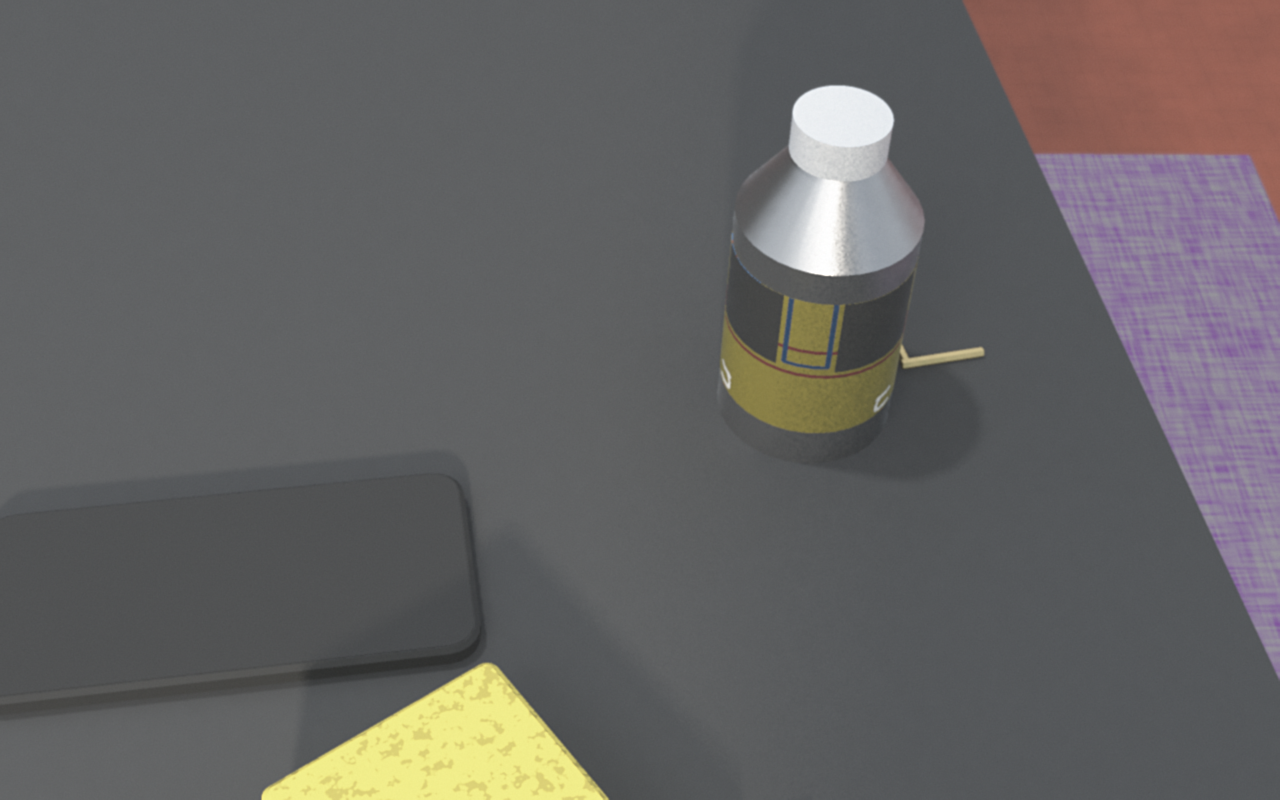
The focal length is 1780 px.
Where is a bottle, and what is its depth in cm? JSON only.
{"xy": [819, 284], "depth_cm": 54.1}
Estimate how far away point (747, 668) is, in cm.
53.9
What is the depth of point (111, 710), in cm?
52.2
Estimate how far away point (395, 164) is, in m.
0.702
